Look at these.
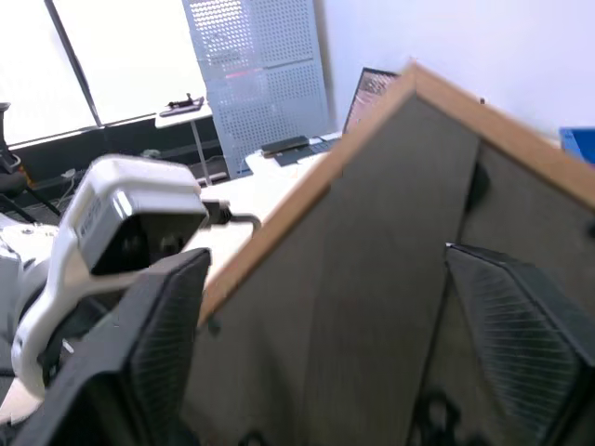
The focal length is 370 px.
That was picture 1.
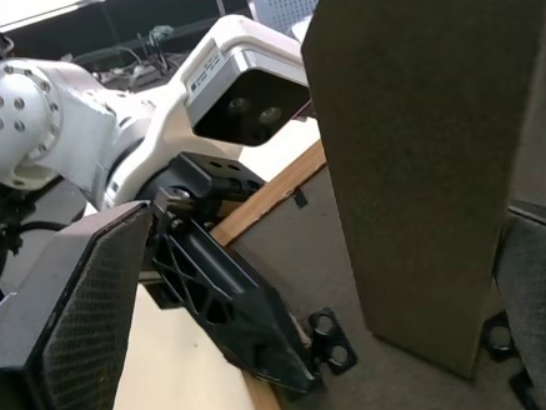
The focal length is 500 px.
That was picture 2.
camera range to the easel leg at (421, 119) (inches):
3.4
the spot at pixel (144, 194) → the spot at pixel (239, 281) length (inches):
2.5
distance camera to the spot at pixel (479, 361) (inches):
5.5
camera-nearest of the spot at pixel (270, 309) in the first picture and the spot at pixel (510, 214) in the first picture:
spot at pixel (510, 214) in the first picture
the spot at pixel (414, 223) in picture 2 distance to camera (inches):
4.1
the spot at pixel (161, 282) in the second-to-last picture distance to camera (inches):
3.0
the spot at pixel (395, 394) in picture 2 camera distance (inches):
5.9
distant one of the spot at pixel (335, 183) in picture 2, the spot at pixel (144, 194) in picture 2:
spot at pixel (144, 194) in picture 2
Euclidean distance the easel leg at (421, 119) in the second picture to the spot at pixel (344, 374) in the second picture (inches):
3.9
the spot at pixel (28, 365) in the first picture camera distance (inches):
6.0
